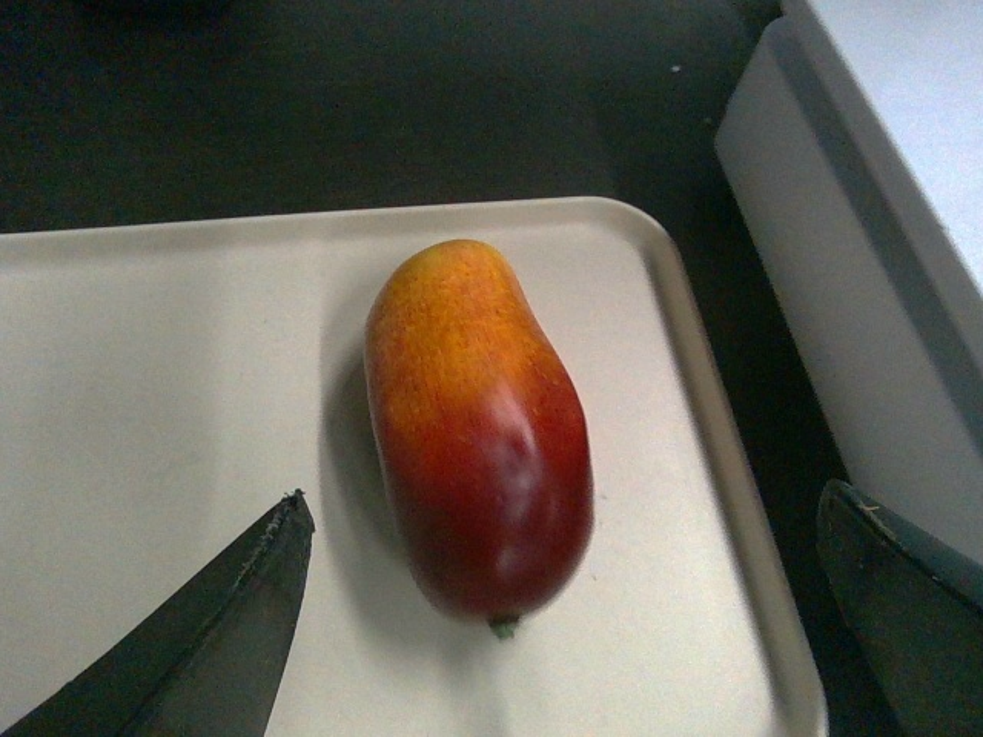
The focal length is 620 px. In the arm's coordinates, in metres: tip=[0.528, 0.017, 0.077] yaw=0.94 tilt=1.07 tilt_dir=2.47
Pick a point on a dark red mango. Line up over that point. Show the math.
Dark red mango: pixel (478, 432)
Where the gripper would land: (534, 597)
Error right in the image ~ -0.014 m
Error up in the image ~ 0.036 m
Image right, in the arm's axes = (cos(yaw), sin(yaw)) = (cos(0.94), sin(0.94)) = (0.590, 0.808)
Image up, in the arm's axes = (-sin(yaw), cos(yaw)) = (-0.808, 0.590)
Move = error right * image right + error up * image up = -0.014 * (0.590, 0.808) + 0.036 * (-0.808, 0.590) = (-0.037, 0.010) m
Goal = tip + move = (0.528, 0.017) + (-0.037, 0.010) = (0.491, 0.027) m
Distance to move = sqrt((-0.037)**2 + 0.010**2) = 0.038 m
Already lined up (within 0.02 m)? 0.038 >= 0.02, so no
